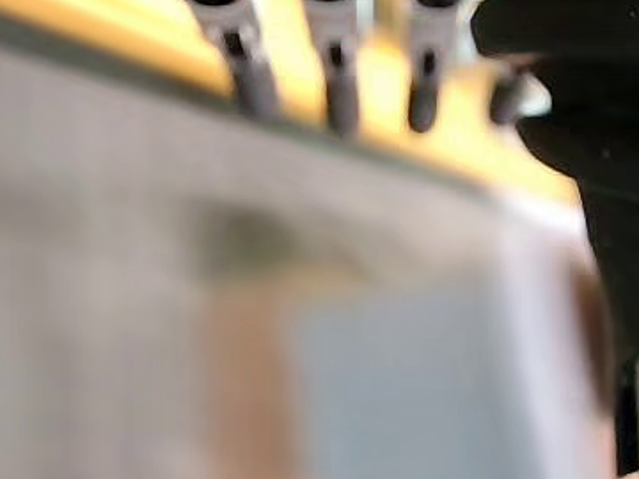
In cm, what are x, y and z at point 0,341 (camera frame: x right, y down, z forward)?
(-31.8, 10.2, 56.9)

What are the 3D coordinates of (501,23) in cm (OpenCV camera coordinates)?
(2.2, -2.6, 6.4)

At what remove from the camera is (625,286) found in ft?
0.222

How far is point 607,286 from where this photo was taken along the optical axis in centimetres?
7.3

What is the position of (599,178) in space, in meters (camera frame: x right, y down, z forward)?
(0.032, -0.007, 0.059)

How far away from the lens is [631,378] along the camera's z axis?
0.238 feet

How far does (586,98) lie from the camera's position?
6.0 cm

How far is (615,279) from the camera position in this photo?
7.0cm

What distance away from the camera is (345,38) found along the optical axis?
0.421 feet

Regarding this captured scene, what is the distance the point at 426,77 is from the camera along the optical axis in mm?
142

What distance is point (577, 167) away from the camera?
0.203 ft

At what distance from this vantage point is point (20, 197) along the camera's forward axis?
606 mm
